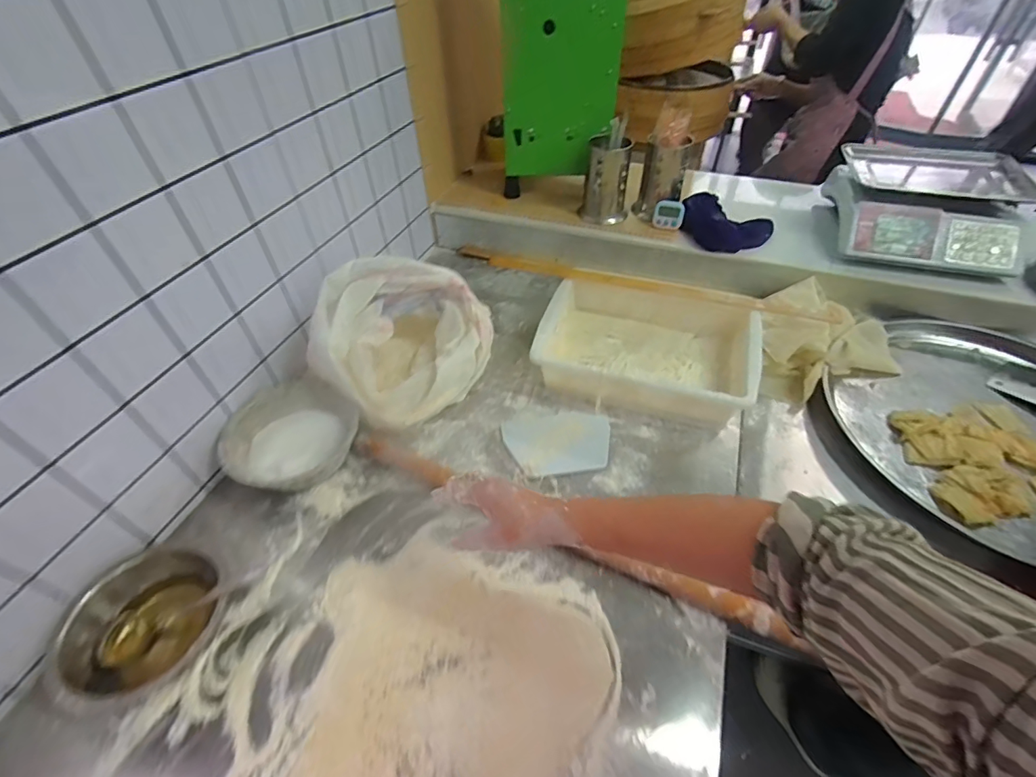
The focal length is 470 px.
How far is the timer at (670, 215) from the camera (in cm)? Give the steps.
Endpoints: (652, 214), (684, 214)
Real span ≈ 7.2 cm
Span in the image = 684 - 652 = 32 px
Distance from the camera = focal length × real span / span in the image = 470 × 7.2 / 32 = 105.8 cm
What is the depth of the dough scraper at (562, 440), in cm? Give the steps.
Endpoints: (502, 440), (610, 438)
Real span ≈ 18.7 cm
Span in the image = √((610 - 502)² + (440 - 438)²) = 108 px
Distance from the camera = focal length × real span / span in the image = 470 × 18.7 / 108 = 81.4 cm
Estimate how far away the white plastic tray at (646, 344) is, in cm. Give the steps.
Endpoints: (536, 330), (762, 373)
Real span ≈ 43.6 cm
Span in the image = √((762 - 536)² + (373 - 330)²) = 230 px
Distance from the camera = focal length × real span / span in the image = 470 × 43.6 / 230 = 89.1 cm
